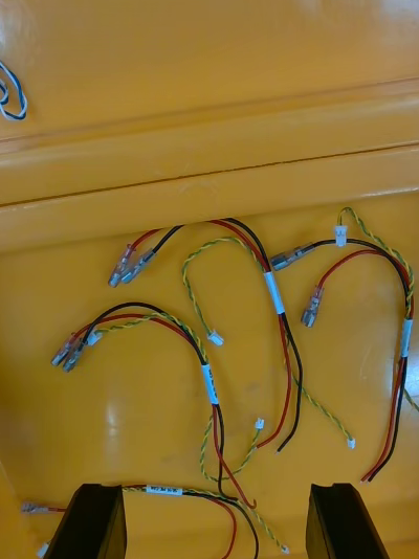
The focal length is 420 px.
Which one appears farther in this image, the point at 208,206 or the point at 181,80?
the point at 181,80

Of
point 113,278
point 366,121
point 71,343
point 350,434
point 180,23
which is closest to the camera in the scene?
point 366,121

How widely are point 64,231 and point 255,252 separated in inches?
3.87

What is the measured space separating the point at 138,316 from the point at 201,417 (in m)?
0.075

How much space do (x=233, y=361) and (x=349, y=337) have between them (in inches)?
2.60

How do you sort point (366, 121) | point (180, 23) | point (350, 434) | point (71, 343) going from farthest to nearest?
point (350, 434), point (71, 343), point (180, 23), point (366, 121)

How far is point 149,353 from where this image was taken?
0.747 feet

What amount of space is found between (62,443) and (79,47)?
8.38 inches

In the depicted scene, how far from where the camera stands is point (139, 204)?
135 millimetres

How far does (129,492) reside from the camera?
0.266m

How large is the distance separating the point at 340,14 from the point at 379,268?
117 millimetres

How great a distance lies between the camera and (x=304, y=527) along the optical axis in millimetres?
282

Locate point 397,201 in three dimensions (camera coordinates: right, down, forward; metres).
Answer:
(0.091, -0.038, 0.200)

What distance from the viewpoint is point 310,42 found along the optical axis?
17.5 cm

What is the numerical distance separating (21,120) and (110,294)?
0.089 m

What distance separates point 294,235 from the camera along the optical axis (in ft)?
0.672

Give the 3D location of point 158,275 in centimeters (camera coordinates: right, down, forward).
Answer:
(-2.6, -0.2, 21.2)

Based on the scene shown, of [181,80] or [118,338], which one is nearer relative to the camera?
[181,80]

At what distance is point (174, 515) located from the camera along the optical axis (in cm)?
27.5

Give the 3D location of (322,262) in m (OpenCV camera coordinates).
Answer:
(0.058, -0.009, 0.211)

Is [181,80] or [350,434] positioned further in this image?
[350,434]

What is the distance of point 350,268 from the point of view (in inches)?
8.35

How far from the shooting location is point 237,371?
23.3 cm
